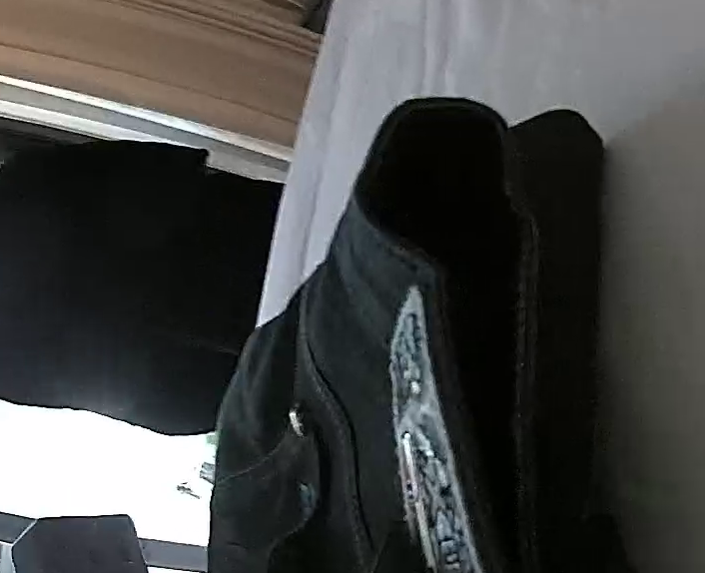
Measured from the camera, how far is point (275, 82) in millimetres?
1642

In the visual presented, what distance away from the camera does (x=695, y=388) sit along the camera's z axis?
0.104 metres

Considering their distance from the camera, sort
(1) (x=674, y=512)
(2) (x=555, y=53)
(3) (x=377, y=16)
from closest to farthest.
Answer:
(1) (x=674, y=512), (2) (x=555, y=53), (3) (x=377, y=16)

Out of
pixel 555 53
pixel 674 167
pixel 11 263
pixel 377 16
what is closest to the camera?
pixel 674 167

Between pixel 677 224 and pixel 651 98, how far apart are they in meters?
0.040

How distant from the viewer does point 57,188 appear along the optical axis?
1.112 meters

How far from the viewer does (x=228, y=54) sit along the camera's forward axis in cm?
160.9

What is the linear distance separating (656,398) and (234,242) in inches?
44.07

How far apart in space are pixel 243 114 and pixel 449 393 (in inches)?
62.56

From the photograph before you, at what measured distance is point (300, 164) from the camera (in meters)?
0.566

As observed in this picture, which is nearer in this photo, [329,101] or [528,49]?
[528,49]

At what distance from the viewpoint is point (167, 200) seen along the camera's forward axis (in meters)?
1.167

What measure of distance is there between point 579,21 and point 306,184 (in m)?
0.350

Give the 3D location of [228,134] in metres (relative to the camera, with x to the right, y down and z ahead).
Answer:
(-0.335, -0.397, 1.559)

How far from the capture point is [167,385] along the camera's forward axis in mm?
1135

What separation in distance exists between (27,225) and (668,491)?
3.964ft

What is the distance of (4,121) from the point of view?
150.1 cm

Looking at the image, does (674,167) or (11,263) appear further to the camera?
(11,263)

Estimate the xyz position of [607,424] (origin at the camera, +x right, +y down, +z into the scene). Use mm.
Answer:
(56, 30, 125)

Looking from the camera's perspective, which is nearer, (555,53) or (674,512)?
(674,512)

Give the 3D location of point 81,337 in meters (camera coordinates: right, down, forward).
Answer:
(-0.514, 0.077, 1.075)

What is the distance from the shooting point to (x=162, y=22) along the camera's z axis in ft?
5.131

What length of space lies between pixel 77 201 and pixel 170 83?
55.3cm
